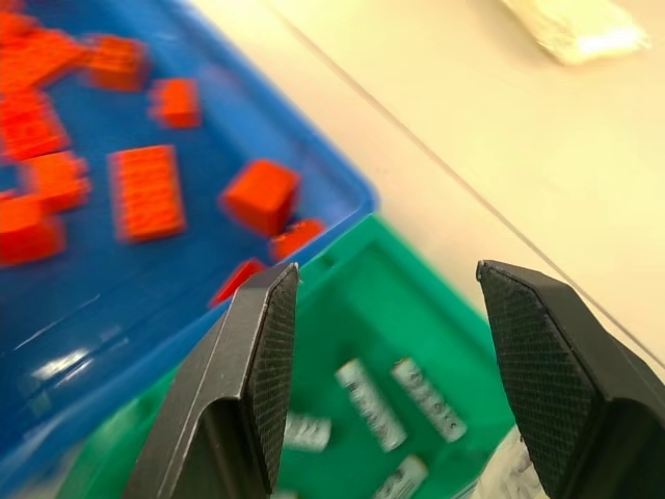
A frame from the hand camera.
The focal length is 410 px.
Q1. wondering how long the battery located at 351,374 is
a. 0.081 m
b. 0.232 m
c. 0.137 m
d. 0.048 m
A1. d

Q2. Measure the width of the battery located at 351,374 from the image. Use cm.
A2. 1.3 cm

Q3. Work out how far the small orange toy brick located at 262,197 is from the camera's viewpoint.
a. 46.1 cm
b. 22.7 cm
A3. b

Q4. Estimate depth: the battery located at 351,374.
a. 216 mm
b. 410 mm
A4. a

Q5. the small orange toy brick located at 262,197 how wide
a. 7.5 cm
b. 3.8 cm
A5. b

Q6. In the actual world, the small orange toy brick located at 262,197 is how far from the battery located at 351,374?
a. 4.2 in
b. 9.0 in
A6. a

